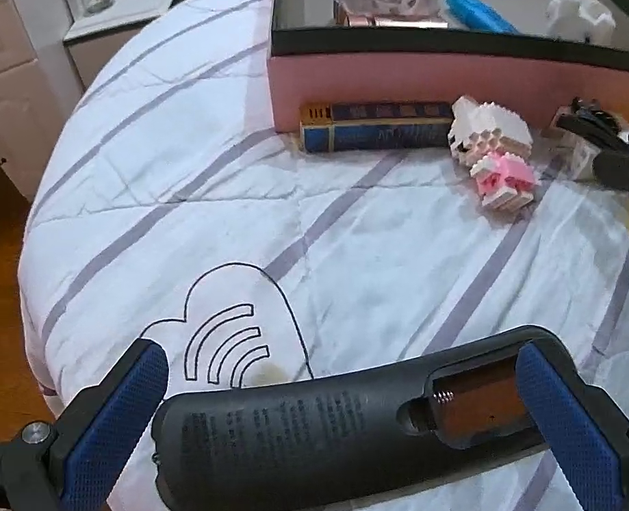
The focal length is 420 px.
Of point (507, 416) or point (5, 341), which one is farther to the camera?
point (5, 341)

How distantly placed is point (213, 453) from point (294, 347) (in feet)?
0.161

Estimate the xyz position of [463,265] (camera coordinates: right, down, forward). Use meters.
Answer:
(0.061, 0.005, 0.166)

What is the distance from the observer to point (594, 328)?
14.7 cm

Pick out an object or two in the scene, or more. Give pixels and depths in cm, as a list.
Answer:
- black remote [349,438]: 12.2 cm
- dark blue carton [376,125]: 19.3 cm

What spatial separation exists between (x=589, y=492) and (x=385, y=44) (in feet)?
0.600

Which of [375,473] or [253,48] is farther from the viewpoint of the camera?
[253,48]

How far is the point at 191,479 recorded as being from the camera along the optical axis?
0.116 metres

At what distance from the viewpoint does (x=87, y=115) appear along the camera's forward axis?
22.7 cm

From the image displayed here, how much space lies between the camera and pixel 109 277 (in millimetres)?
166

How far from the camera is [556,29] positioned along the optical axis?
223mm

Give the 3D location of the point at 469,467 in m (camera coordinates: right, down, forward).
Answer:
(0.051, 0.073, 0.123)

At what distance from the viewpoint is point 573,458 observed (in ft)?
0.235

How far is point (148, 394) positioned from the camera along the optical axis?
0.099 meters

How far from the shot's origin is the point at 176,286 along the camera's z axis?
0.163 meters

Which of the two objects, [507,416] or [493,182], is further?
[493,182]

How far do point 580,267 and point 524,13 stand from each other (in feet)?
0.829

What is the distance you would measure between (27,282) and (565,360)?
0.221m
